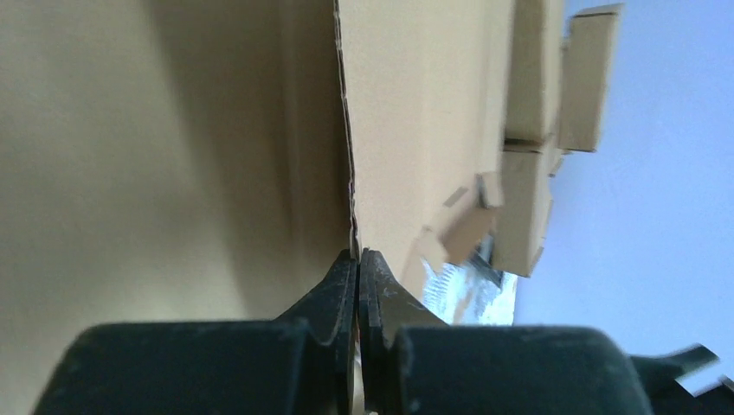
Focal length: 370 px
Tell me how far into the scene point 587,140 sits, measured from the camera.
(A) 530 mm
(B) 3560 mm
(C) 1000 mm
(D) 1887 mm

A

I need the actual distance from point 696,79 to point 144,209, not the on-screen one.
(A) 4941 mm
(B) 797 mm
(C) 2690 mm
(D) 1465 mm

B

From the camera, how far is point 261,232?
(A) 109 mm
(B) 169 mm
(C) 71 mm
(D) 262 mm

B

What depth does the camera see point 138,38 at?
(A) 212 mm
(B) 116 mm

B

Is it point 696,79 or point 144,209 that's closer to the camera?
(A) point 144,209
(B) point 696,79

A

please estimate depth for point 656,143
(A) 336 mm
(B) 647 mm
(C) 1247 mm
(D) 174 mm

B

